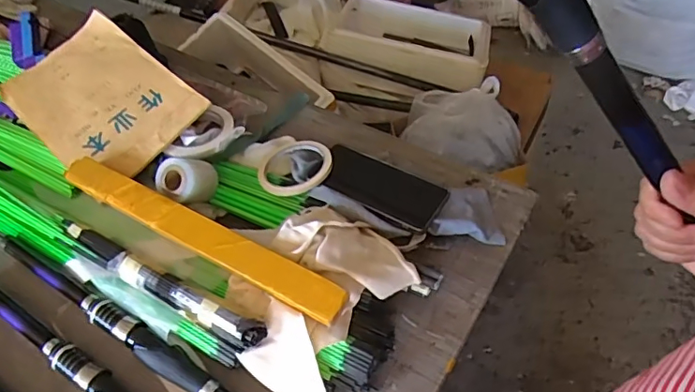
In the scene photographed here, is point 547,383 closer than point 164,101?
No

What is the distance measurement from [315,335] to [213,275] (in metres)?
0.141

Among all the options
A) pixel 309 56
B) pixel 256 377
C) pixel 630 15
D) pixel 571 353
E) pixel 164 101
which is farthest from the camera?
pixel 630 15

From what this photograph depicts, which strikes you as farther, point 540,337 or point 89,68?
point 540,337

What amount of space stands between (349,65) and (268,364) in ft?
2.677

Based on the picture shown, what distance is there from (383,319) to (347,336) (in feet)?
0.160

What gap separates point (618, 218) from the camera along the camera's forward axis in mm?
1563

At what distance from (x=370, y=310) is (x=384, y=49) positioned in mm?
748

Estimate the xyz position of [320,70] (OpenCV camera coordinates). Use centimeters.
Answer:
(-6.0, -28.3, 118.0)

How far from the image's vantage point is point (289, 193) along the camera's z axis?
62.3cm

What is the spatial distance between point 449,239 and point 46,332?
0.454 m

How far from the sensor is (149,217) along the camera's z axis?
578mm

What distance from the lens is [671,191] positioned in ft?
1.020

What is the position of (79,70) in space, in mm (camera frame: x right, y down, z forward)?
(-383, -178, 743)

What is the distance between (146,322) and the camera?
54.5 cm

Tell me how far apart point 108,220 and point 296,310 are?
11.17 inches

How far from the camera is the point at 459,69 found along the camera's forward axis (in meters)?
1.140

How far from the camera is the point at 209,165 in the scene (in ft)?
2.124

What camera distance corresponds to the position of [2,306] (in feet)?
1.888

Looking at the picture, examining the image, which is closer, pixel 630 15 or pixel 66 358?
pixel 66 358

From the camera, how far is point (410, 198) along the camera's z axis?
0.599 meters

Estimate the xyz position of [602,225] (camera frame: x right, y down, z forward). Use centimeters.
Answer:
(76.0, 8.8, 155.2)

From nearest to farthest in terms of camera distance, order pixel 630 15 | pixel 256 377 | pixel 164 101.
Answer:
pixel 256 377 → pixel 164 101 → pixel 630 15
